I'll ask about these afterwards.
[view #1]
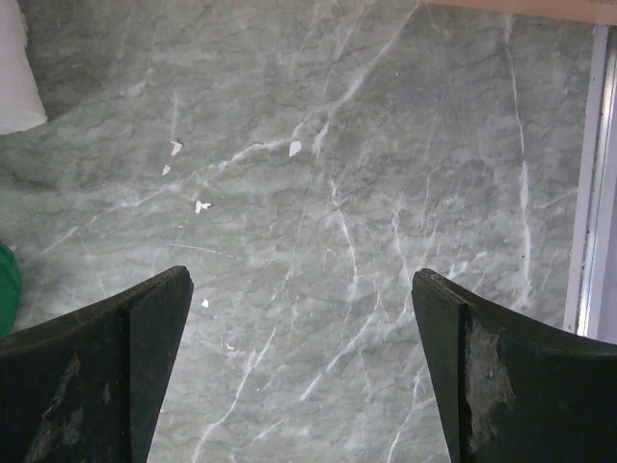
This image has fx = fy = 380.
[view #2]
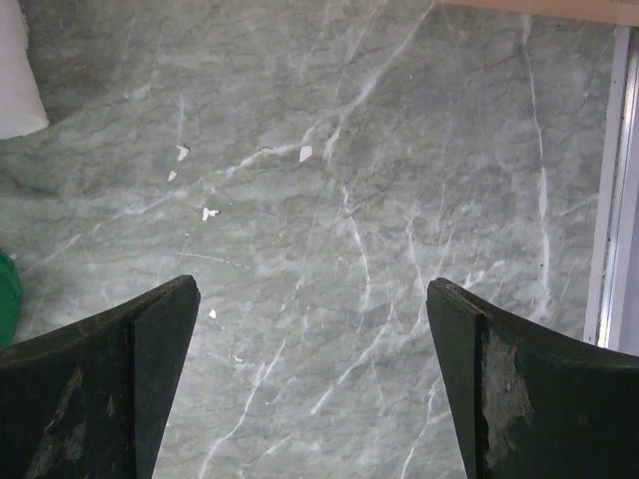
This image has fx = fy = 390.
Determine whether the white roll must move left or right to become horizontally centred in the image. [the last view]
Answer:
right
